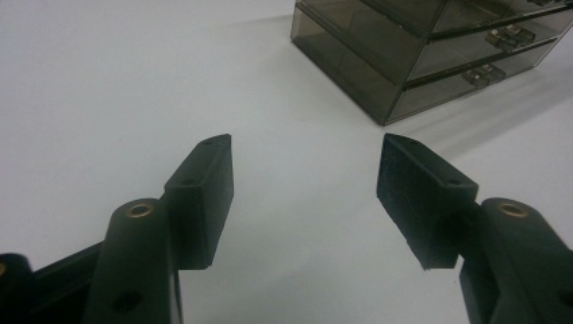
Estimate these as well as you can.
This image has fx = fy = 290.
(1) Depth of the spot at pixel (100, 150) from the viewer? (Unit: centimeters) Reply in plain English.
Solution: The distance from the camera to the spot at pixel (100, 150) is 17.3 cm.
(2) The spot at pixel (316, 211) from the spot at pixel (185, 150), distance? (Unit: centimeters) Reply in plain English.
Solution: The distance of the spot at pixel (316, 211) from the spot at pixel (185, 150) is about 8.9 cm.
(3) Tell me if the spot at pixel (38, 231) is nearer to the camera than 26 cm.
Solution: yes
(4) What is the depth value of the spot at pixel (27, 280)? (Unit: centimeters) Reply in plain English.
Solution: The spot at pixel (27, 280) sits 5.8 cm from the camera.
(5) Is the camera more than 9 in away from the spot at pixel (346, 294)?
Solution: no
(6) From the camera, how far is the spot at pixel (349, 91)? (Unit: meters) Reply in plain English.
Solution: The camera sees the spot at pixel (349, 91) at a depth of 0.241 m.
